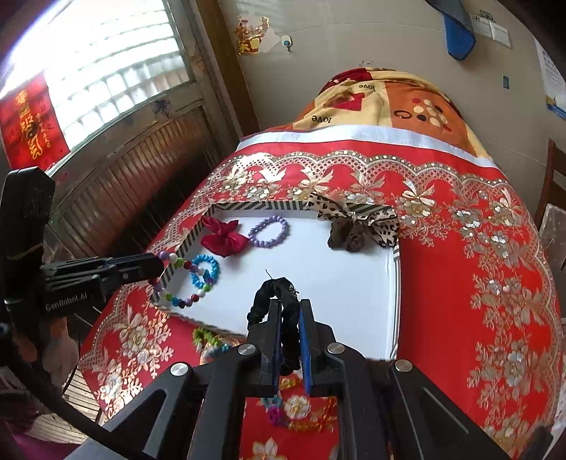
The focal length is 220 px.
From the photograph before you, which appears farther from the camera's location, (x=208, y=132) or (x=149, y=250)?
(x=208, y=132)

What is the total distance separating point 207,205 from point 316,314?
36.3cm

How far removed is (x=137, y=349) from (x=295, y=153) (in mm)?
520

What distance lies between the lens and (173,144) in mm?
558

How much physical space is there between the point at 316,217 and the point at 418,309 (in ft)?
0.70

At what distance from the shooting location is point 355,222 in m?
0.29

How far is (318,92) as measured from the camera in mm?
643

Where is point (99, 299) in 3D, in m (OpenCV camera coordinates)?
(-0.123, 0.032, 0.103)

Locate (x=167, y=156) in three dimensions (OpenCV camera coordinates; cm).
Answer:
(-35.9, -28.9, 55.4)

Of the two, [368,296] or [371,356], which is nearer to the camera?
[371,356]

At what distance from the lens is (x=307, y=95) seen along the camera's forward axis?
66.9cm

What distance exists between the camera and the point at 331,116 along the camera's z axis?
1.593ft

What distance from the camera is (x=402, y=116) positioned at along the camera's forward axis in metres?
0.42

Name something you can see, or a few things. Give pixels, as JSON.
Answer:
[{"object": "crinkled black fabric hair band", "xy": [274, 288]}, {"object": "overexposed window", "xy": [106, 64]}]

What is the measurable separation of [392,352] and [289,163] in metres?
0.43

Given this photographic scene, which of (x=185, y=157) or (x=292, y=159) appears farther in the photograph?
(x=185, y=157)

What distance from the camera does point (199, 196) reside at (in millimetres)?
518

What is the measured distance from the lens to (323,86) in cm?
61.7
